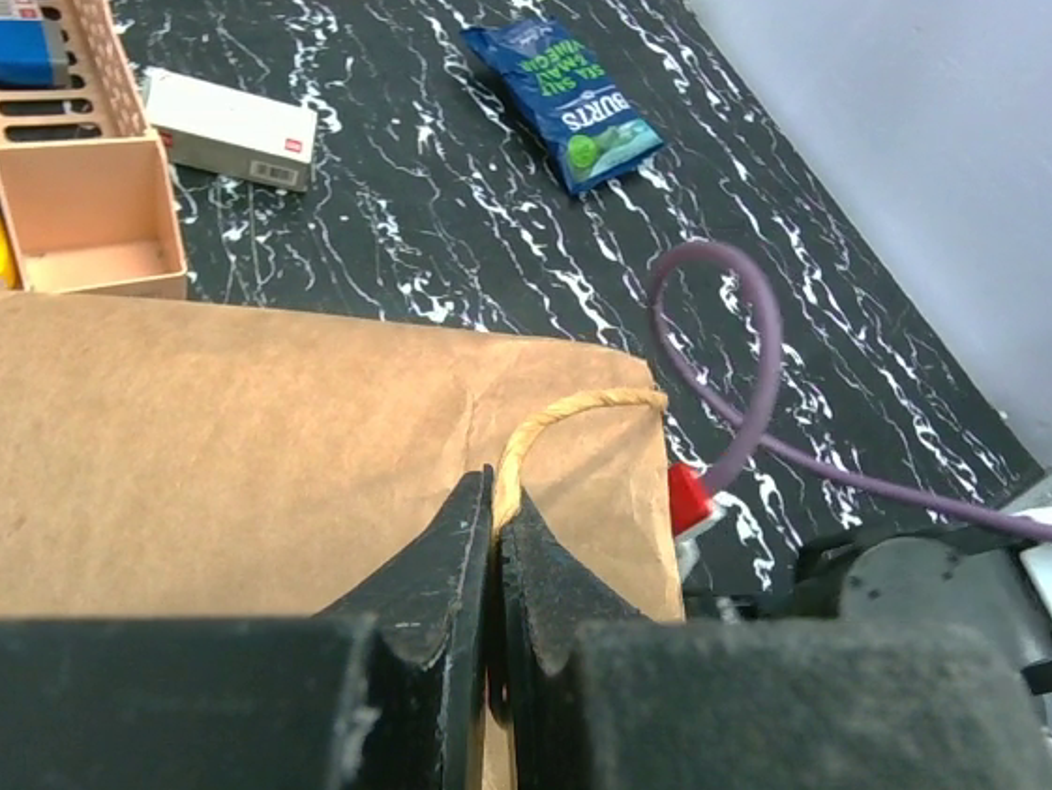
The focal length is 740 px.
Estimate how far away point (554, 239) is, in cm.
62.0
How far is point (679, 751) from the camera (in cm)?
3.0
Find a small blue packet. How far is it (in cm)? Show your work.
Pixel: (586, 122)
Edge pixels: (517, 23), (620, 173)
Apparent size = √((620 − 517)² + (173 − 23)²) = 182 px
Actual size ≈ 17.4 cm
Distance = focal length × actual size / apparent size = 740 × 17.4 / 182 = 70.7 cm
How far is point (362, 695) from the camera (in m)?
0.04
